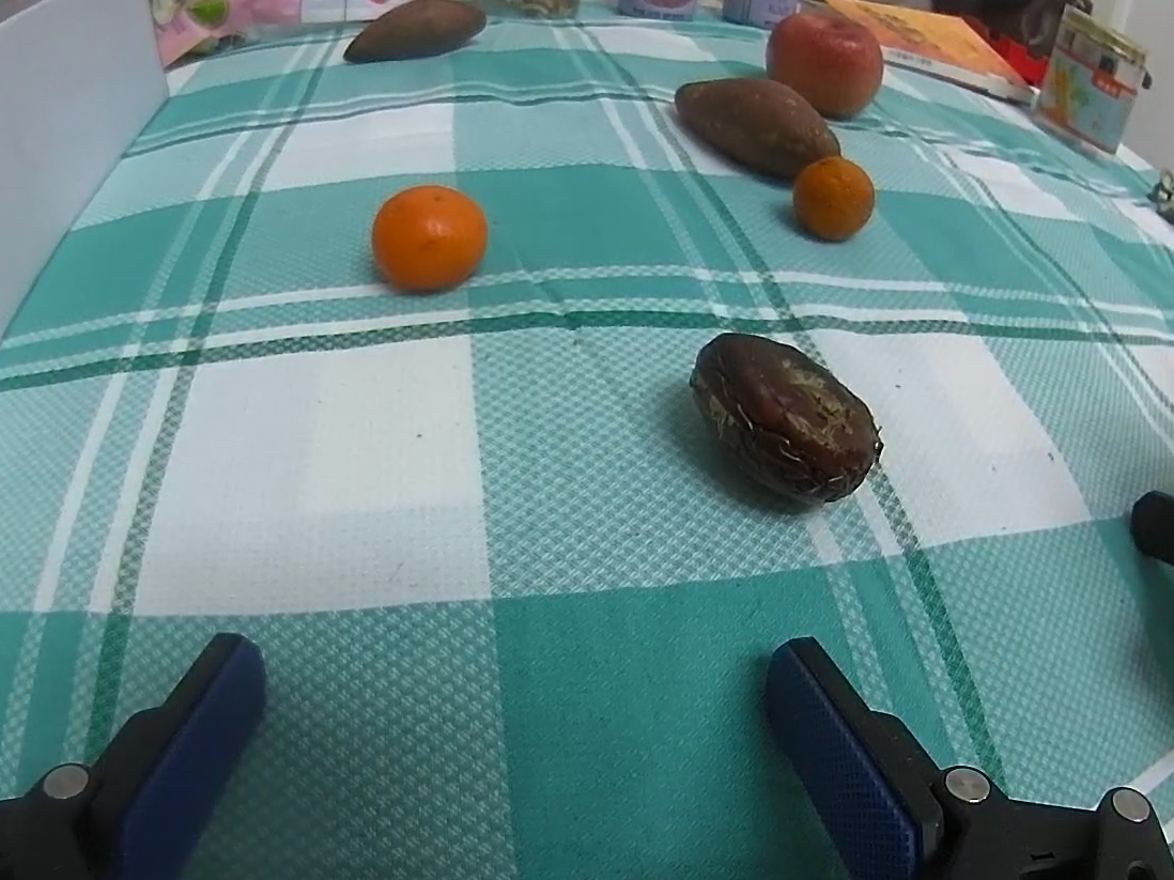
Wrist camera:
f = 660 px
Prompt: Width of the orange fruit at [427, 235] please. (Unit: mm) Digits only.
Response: 32

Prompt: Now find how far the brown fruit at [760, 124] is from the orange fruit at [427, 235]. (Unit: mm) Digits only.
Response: 150

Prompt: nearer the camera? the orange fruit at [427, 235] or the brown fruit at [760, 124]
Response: orange fruit

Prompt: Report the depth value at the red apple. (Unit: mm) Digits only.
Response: 270

